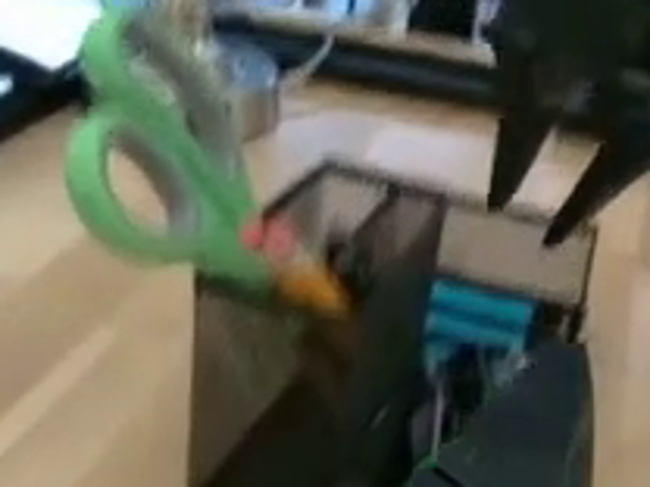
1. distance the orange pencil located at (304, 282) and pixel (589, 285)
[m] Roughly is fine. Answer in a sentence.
The Euclidean distance from the orange pencil located at (304, 282) to pixel (589, 285) measures 0.27 m.
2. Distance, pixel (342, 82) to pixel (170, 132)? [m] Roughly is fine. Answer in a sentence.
Pixel (170, 132) lies at a distance from pixel (342, 82) of about 0.51 m.
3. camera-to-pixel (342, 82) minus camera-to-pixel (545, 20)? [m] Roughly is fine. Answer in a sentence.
Along the optical axis, pixel (342, 82) is offset behind pixel (545, 20) by 0.45 m.
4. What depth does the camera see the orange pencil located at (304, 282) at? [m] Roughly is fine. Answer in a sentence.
Measured from the camera, the orange pencil located at (304, 282) is 0.31 m away.
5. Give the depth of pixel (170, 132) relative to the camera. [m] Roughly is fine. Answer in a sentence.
Relative to the camera, pixel (170, 132) sits at a depth of 0.30 m.
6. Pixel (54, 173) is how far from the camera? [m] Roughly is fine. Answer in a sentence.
The range from the camera to pixel (54, 173) is 0.62 m.
